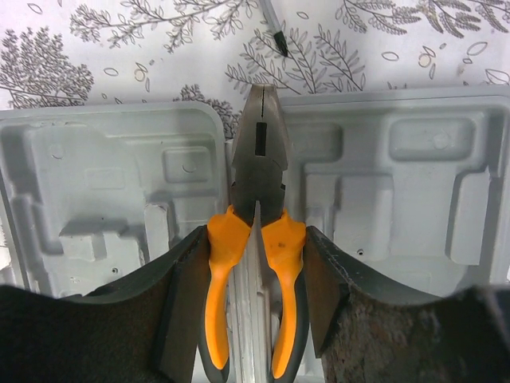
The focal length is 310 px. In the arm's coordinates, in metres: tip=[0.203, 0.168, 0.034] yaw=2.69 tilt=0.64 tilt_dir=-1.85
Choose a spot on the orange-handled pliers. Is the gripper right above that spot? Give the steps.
Orange-handled pliers: at (256, 167)
Where the gripper would land: (256, 234)
Error right in the image ≈ 0.002 m
Error up in the image ≈ 0.033 m
Image right, in the arm's axes = (cos(yaw), sin(yaw)) = (cos(2.69), sin(2.69)) = (-0.900, 0.436)
Image up, in the arm's axes = (-sin(yaw), cos(yaw)) = (-0.436, -0.900)
Move = error right · image right + error up · image up = 0.002 · (-0.900, 0.436) + 0.033 · (-0.436, -0.900) = (-0.016, -0.029) m
Goal = tip + move = (0.203, 0.168) + (-0.016, -0.029) = (0.187, 0.139) m
Length of the move = √((-0.016)² + (-0.029)²) = 0.033 m
Lined up (within 0.02 m)? 0.033 ≥ 0.02, so no
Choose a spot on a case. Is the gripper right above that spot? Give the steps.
Case: at (103, 175)
Where the gripper would land: (256, 234)
Error right in the image ≈ -0.092 m
Error up in the image ≈ 0.022 m
Image right, in the arm's axes = (cos(yaw), sin(yaw)) = (cos(2.69), sin(2.69)) = (-0.900, 0.436)
Image up, in the arm's axes = (-sin(yaw), cos(yaw)) = (-0.436, -0.900)
Move = error right · image right + error up · image up = -0.092 · (-0.900, 0.436) + 0.022 · (-0.436, -0.900) = (0.073, -0.060) m
Goal = tip + move = (0.203, 0.168) + (0.073, -0.060) = (0.276, 0.108) m
Length of the move = √(0.073² + (-0.060)²) = 0.094 m
Lined up (within 0.02 m)? 0.094 ≥ 0.02, so no
